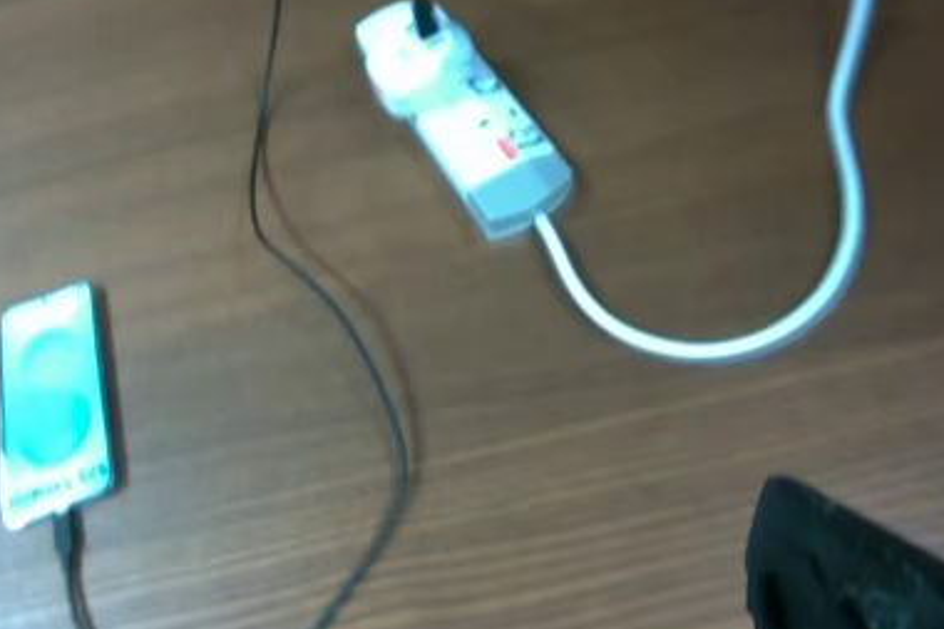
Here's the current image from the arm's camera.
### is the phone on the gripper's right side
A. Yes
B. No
B

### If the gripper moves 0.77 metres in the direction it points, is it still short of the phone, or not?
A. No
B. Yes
A

